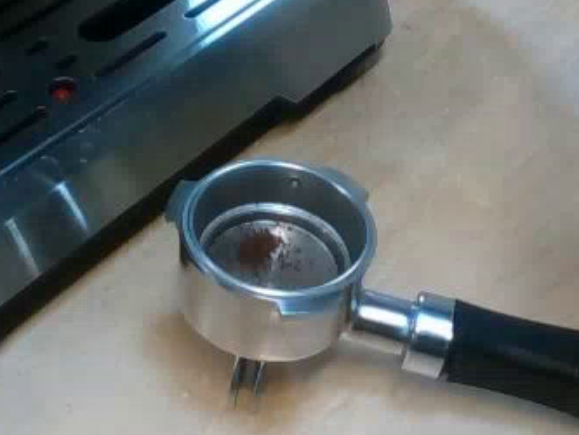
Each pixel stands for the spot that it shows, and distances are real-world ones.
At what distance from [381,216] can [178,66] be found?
3.86 inches

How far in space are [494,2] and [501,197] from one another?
14.3 cm

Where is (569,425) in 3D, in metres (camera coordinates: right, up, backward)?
(0.090, -0.067, -0.343)

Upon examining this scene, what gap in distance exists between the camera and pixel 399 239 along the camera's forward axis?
404 mm

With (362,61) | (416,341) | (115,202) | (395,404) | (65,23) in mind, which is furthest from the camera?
(362,61)

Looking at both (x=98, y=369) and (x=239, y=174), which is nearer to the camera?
(x=239, y=174)

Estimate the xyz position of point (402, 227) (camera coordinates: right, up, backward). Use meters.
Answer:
(0.044, -0.004, -0.409)

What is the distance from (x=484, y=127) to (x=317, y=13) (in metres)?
0.088

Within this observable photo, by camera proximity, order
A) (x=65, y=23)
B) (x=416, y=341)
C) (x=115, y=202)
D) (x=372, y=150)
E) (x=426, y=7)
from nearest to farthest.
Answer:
(x=416, y=341) < (x=115, y=202) < (x=65, y=23) < (x=372, y=150) < (x=426, y=7)

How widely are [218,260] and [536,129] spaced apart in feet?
0.605

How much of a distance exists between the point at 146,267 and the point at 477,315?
5.08 inches

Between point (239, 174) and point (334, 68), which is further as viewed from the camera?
point (334, 68)

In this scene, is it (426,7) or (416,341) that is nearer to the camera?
(416,341)

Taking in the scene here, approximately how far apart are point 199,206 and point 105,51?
0.340ft

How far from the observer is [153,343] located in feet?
1.201

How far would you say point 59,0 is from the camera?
1.385 feet

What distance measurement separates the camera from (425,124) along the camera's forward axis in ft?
1.495

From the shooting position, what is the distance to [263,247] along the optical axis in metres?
0.337

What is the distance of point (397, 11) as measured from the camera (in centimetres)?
52.0

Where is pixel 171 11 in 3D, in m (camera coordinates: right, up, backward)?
(-0.046, 0.081, -0.414)

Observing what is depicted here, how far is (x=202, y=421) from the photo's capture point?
342mm

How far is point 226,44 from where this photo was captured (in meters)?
0.402

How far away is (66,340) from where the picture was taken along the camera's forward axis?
367 mm
